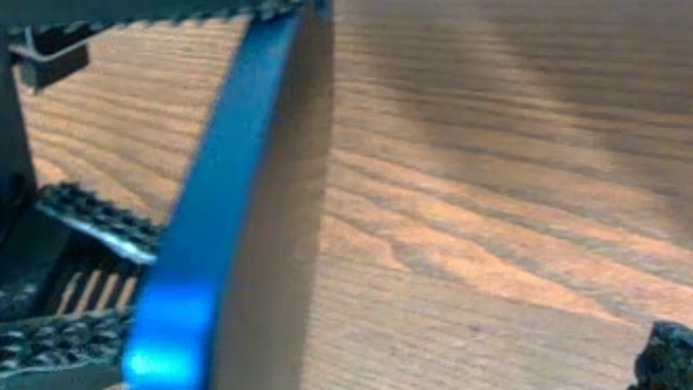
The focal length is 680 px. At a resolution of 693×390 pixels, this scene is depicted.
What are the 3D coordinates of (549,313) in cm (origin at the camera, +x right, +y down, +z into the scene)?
(8.1, 4.8, 28.7)

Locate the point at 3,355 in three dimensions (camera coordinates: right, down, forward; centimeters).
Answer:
(-7.2, 3.4, 13.8)

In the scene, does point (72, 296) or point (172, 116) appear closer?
point (72, 296)

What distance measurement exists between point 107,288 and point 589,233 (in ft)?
0.661

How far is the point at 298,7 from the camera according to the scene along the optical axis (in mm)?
105

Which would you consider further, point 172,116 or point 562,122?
point 172,116

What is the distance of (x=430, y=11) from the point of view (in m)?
0.362

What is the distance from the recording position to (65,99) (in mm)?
484

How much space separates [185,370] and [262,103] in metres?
0.038

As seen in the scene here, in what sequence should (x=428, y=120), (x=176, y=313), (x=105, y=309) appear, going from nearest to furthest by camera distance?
(x=176, y=313) → (x=105, y=309) → (x=428, y=120)

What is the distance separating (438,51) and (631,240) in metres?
0.132

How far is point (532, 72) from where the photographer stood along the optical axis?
1.067 feet

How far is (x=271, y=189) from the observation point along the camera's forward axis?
0.092m

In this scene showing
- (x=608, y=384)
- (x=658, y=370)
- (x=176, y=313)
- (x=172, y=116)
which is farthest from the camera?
(x=172, y=116)

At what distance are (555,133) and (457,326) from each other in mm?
96

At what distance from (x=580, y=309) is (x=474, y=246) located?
5.1 cm

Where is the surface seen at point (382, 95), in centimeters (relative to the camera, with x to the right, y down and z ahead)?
(1.8, -5.2, 35.9)

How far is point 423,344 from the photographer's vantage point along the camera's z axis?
30.6cm

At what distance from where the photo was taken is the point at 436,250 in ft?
1.042

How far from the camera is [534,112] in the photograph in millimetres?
318

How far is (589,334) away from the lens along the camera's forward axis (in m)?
0.279

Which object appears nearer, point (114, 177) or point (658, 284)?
point (658, 284)

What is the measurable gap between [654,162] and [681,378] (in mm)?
216
